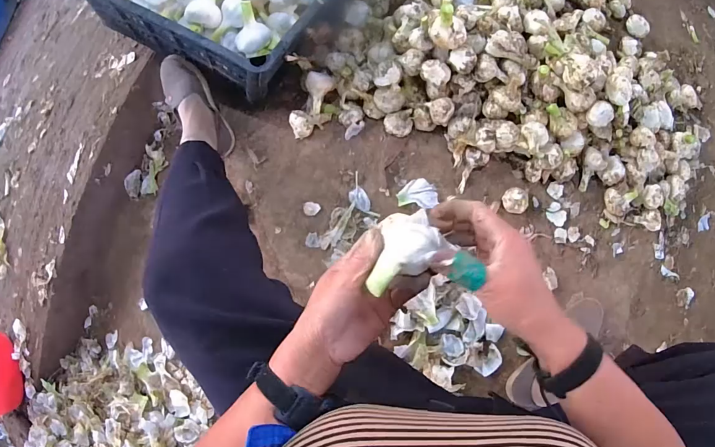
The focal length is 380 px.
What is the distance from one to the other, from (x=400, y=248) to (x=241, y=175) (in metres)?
0.488

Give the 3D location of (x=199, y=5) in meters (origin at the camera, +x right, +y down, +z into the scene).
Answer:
(-0.243, -0.345, 0.481)

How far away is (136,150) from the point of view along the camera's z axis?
729 mm

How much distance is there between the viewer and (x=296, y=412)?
288 millimetres

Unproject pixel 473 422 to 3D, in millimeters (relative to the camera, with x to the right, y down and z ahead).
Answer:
(84, 142, 237)

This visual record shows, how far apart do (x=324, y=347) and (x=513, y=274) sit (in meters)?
0.164

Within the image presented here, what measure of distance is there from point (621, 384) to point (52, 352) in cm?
107.1

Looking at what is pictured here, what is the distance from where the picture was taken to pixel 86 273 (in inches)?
27.76

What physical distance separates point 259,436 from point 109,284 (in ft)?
2.311

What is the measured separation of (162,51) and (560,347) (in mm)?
824

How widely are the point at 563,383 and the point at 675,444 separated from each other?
13.7 centimetres

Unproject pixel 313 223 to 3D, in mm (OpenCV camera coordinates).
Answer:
(-78, 0, 670)

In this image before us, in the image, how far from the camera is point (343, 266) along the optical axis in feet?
1.029

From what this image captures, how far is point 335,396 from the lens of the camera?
0.324 m

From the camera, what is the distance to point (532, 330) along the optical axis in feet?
0.860

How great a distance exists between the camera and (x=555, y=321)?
260mm

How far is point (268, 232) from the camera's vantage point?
691 millimetres

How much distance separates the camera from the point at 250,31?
1.710 feet
